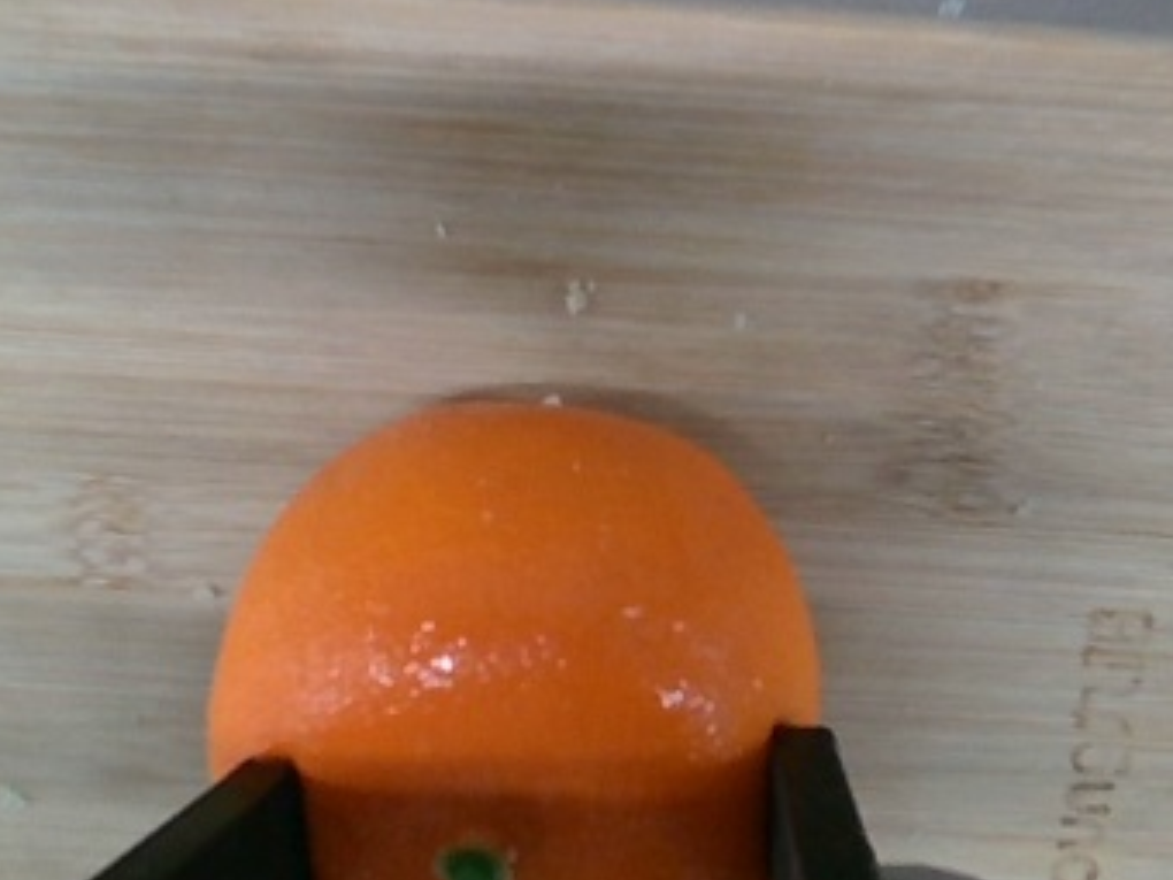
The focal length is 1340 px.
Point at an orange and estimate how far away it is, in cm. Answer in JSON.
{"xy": [519, 636], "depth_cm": 14.6}
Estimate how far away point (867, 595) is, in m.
0.20
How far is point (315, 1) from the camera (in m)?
0.18
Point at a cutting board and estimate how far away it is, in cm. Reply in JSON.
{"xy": [98, 246], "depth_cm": 18.6}
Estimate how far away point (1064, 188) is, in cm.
18.4
